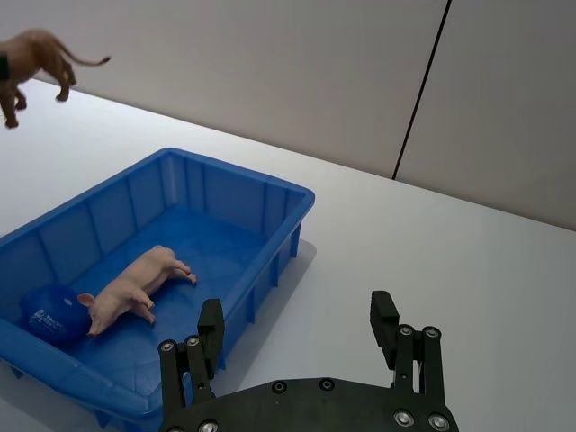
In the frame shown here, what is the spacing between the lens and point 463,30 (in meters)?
0.42

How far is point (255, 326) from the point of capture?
298mm

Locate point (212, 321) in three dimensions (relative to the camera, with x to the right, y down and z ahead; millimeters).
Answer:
(-31, 45, 151)

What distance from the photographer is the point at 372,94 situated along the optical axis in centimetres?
49.2

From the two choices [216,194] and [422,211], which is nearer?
[216,194]

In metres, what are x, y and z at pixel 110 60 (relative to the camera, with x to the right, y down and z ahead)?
(-0.311, -0.276, 0.622)

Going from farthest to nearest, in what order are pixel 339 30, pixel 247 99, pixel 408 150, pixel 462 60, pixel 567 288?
pixel 247 99
pixel 408 150
pixel 339 30
pixel 462 60
pixel 567 288

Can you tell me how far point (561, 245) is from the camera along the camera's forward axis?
44.0 centimetres

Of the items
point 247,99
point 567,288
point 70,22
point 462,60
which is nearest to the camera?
point 567,288

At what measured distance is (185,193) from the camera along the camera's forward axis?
15.91 inches

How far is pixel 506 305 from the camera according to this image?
13.66 inches

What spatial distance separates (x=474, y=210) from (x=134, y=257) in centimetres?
43.2

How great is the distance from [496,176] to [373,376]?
353 mm

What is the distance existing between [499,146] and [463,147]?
1.64 inches

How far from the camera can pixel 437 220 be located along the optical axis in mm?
453

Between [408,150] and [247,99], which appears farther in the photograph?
[247,99]

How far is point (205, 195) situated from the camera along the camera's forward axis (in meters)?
0.39

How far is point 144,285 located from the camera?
0.946 feet

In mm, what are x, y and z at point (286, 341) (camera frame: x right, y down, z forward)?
(0, 102, 290)

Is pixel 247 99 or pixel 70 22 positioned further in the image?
pixel 70 22

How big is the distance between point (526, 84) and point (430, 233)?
0.687ft

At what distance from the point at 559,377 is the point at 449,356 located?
3.51 inches

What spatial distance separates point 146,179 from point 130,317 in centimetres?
14.2
